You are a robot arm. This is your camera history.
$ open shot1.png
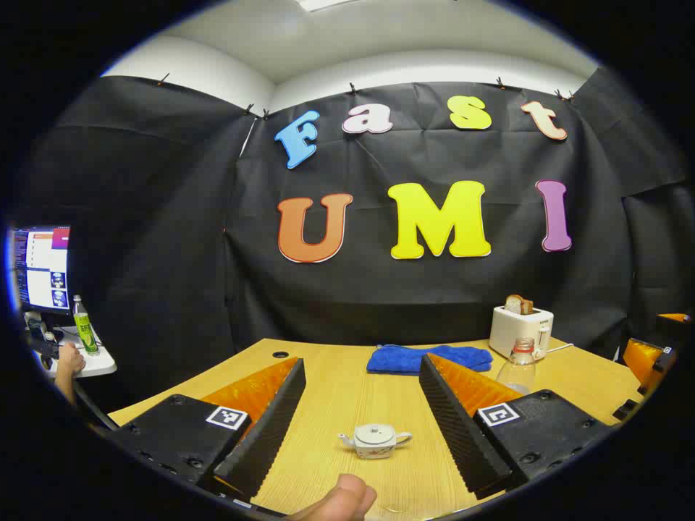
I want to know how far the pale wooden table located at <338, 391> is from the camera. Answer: 458 millimetres.
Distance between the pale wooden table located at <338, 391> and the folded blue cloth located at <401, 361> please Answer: 207 millimetres.
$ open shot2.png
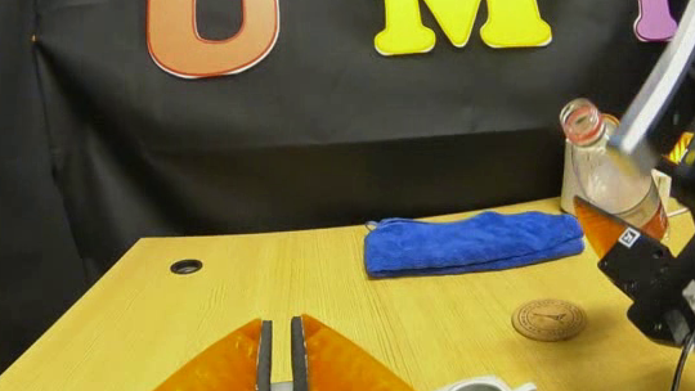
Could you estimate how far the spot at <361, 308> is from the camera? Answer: 502 millimetres.
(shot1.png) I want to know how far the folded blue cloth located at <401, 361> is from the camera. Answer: 569 millimetres.
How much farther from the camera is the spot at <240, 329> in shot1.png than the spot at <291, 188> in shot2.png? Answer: 124 millimetres.
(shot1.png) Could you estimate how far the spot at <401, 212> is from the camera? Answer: 769 millimetres.
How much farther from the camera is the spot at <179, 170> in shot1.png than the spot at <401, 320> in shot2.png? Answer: 226 millimetres.
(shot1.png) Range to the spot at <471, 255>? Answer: 689 millimetres.
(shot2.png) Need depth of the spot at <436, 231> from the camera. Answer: 654 millimetres.
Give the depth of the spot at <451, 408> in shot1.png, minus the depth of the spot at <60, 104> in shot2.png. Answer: -600 millimetres.
